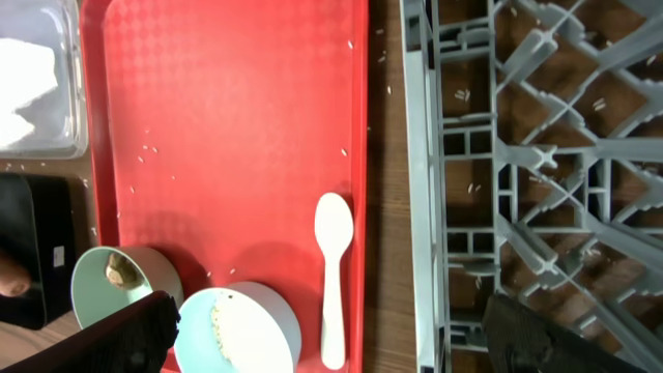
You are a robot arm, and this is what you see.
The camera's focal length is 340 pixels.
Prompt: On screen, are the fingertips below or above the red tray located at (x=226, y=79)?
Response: Below.

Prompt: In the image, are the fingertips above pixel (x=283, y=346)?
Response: Yes.

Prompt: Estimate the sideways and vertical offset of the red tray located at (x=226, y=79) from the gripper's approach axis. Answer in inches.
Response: Left: 3.7 in, then up: 1.3 in.

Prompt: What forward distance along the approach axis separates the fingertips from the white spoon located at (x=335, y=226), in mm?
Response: Around 166 mm.

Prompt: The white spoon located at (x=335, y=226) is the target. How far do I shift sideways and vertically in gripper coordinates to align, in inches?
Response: Right: 0.2 in, then down: 2.9 in.

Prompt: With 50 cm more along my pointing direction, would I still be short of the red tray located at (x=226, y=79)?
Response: No.

